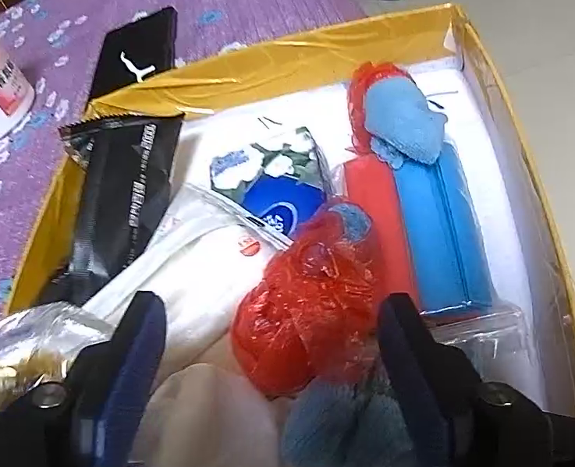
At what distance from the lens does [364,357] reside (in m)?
0.138

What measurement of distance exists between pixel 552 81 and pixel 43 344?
1.470 m

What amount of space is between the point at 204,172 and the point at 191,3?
0.245 metres

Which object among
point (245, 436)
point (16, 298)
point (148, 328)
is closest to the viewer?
point (148, 328)

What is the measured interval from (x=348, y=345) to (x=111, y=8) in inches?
19.41

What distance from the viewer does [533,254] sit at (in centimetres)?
16.5

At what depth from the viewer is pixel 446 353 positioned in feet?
0.300

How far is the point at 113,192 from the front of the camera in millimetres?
223

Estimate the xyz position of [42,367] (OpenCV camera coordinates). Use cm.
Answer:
(-7.8, 4.5, 13.6)

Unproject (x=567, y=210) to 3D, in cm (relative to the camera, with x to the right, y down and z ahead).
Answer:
(66.9, -3.8, 100.8)

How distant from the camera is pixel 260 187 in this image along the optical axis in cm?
21.0

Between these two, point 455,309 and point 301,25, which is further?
point 301,25

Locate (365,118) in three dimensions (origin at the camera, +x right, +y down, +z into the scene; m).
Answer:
(0.034, -0.050, 0.204)

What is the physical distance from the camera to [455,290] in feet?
0.539

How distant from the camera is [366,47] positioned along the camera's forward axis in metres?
0.243

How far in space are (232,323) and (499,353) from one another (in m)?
0.096

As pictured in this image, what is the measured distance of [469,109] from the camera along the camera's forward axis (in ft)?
0.745

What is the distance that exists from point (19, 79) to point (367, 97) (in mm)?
346

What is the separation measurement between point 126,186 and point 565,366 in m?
0.202

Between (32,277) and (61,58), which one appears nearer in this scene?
(32,277)

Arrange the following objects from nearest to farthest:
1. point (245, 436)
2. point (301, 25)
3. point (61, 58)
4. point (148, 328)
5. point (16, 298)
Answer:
point (148, 328)
point (245, 436)
point (16, 298)
point (301, 25)
point (61, 58)

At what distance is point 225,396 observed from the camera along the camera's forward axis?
150mm

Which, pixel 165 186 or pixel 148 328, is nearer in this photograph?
pixel 148 328
